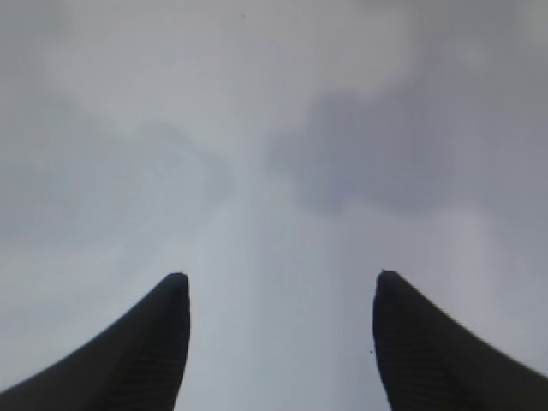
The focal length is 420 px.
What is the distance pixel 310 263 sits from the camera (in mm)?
235

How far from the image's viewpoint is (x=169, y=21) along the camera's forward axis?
0.759 feet

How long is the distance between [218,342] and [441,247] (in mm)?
135

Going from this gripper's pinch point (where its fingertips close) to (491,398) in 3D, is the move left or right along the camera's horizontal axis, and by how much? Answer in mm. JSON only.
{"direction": "right", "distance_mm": 30}

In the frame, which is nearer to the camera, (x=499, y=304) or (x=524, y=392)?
(x=524, y=392)

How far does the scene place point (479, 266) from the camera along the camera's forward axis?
236 mm

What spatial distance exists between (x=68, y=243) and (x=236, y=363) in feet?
0.374

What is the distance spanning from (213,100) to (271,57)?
0.040 metres

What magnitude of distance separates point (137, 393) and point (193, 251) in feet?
0.509

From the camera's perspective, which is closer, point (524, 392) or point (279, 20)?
point (524, 392)

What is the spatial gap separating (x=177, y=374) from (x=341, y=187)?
5.86 inches

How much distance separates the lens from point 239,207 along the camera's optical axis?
0.768 ft

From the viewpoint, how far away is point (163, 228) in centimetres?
23.4

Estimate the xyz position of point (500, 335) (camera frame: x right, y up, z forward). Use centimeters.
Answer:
(12.6, -8.0, 23.7)

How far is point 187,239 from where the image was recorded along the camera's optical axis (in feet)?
0.769

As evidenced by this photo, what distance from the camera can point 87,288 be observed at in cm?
23.4

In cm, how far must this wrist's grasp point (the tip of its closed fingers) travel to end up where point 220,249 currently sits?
11.8

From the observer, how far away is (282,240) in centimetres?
23.5

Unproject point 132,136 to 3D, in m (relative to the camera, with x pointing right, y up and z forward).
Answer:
(-0.078, 0.030, 0.233)

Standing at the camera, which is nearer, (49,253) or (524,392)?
(524,392)

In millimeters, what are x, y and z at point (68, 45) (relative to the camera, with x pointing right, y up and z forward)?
(-112, 79, 231)

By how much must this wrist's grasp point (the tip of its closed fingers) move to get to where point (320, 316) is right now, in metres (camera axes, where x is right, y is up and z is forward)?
(0.024, -0.038, 0.115)

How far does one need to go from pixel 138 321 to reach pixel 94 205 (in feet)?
0.526

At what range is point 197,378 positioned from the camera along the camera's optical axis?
0.774 ft

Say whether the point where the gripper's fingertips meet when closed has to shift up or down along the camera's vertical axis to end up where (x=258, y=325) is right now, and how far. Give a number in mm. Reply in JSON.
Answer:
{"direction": "down", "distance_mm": 43}
